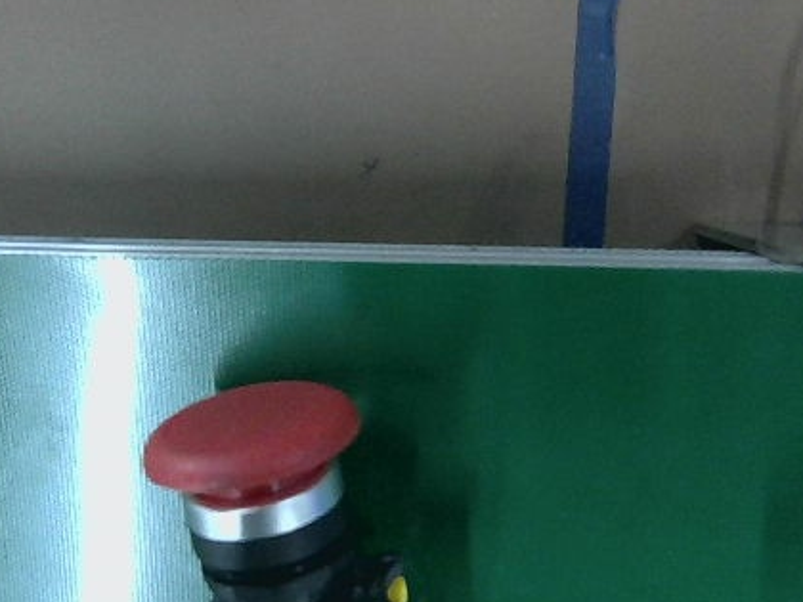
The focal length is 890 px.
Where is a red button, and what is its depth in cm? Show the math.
Position in the image: (251, 444)
Edges: (146, 465), (360, 423)
Size in pixels = √((360 − 146)² + (465 − 423)²) = 218 px
Physical size ≈ 3.8 cm
Depth = focal length × physical size / size in pixels = 890 × 3.8 / 218 = 15.5 cm
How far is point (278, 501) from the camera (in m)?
0.151
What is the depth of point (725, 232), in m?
0.221
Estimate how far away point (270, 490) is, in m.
0.152
